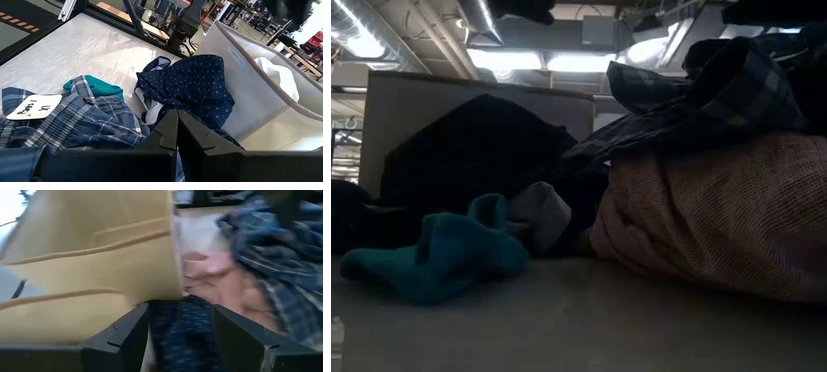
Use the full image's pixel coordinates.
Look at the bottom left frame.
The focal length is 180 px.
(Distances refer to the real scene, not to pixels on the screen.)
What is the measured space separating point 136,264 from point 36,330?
190 mm

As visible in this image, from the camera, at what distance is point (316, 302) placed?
26.6 centimetres

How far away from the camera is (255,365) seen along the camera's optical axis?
63mm

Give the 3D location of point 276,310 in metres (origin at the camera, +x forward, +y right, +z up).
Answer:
(0.279, 0.179, -0.046)

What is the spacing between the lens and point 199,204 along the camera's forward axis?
593 mm

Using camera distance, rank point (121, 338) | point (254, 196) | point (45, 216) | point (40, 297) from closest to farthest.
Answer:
point (121, 338) → point (40, 297) → point (45, 216) → point (254, 196)

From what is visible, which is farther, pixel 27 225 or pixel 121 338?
pixel 27 225

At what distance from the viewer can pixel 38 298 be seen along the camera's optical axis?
0.232 metres

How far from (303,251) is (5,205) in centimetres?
365.9

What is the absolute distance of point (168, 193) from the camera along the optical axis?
0.306m

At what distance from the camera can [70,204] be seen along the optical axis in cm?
49.6

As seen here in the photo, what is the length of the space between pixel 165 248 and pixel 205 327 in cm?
13.8

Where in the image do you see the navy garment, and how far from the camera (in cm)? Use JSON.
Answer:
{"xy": [183, 336], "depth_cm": 25.1}

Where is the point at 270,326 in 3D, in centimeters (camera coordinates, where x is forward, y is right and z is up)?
(30.9, 18.7, -7.7)

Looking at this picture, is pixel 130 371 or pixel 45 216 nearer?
pixel 130 371

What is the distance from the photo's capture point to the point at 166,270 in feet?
1.015

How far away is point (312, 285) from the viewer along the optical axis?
0.265m

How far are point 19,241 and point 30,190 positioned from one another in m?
3.219
